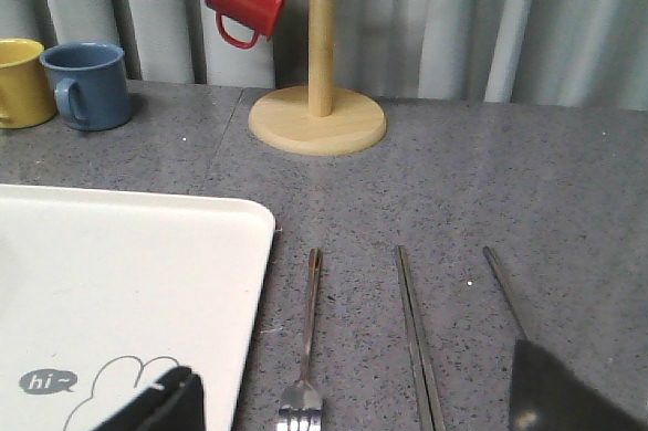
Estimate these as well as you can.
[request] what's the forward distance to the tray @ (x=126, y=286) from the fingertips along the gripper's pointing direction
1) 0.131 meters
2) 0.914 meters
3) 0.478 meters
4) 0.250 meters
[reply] 4)
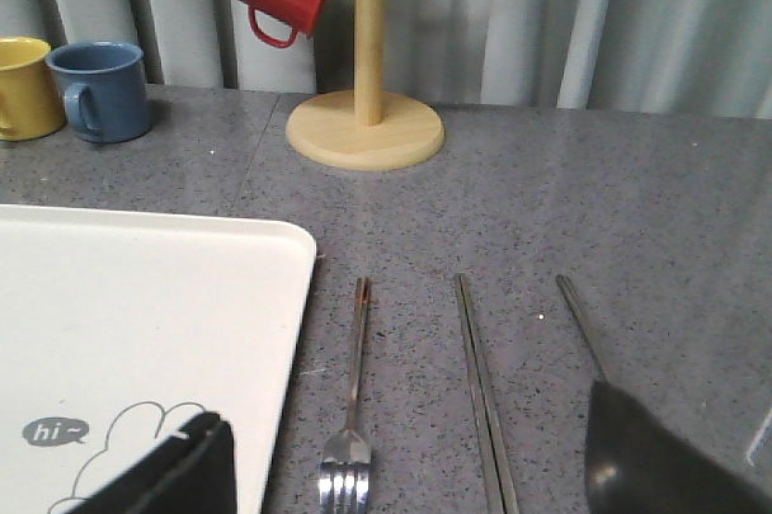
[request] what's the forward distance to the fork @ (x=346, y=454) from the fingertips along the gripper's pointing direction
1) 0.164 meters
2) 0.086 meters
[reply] 1)
